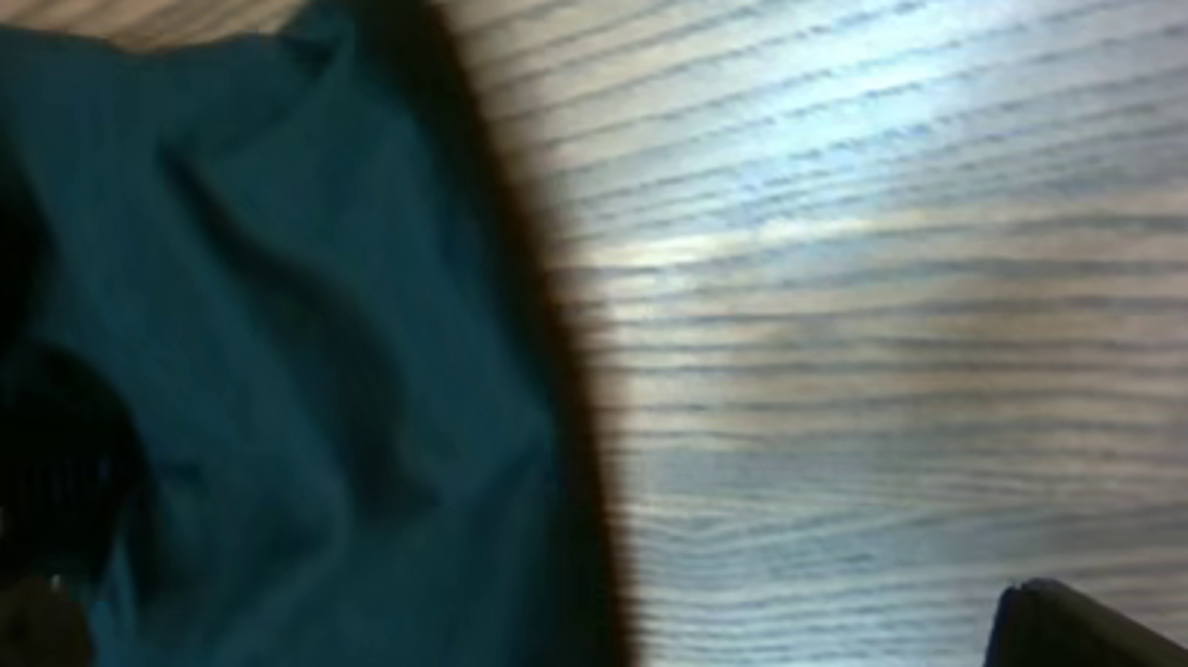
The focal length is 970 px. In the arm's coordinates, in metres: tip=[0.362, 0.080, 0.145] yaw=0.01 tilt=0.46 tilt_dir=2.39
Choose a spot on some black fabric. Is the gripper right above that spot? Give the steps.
Black fabric: pixel (209, 266)
Spot straight below the gripper: (750, 349)
Error right in the picture ≈ -0.157 m
Error up in the picture ≈ 0.015 m
Picture right, in the arm's axes = (cos(yaw), sin(yaw)) = (cos(0.01), sin(0.01)) = (1.000, 0.010)
Picture up, in the arm's axes = (-sin(yaw), cos(yaw)) = (-0.010, 1.000)
Move = error right × picture right + error up × picture up = -0.157 × (1.000, 0.010) + 0.015 × (-0.010, 1.000) = (-0.157, 0.013) m
New position = tip + move = (0.362, 0.080) + (-0.157, 0.013) = (0.205, 0.093) m
Length of the move = √((-0.157)² + 0.013²) = 0.158 m
Lined up (within 0.02 m)? 0.158 ≥ 0.02, so no
